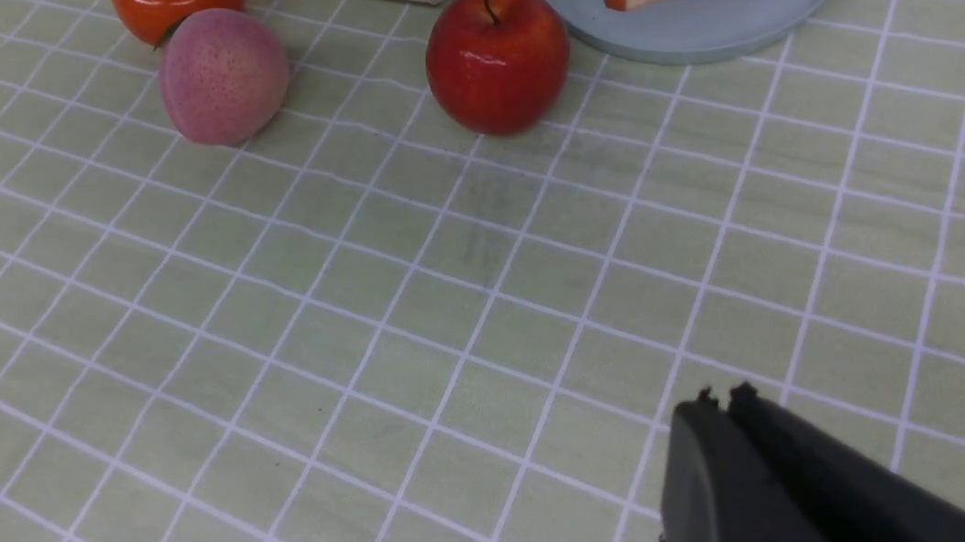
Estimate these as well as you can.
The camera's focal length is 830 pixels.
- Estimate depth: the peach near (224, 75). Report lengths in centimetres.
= 47.8
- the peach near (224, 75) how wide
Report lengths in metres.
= 0.076
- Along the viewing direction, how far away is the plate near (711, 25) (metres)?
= 0.503
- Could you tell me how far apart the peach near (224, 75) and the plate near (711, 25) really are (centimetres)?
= 29.3
